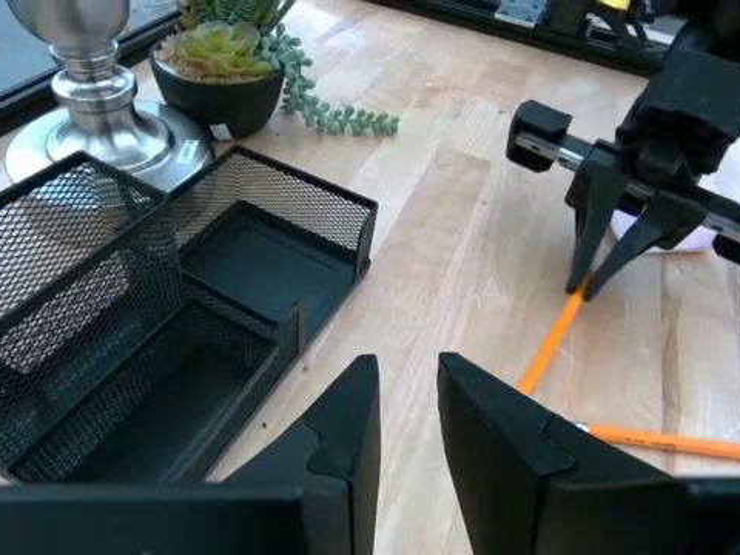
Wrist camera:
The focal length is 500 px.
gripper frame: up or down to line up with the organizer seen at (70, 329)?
down

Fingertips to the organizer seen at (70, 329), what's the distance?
0.146m

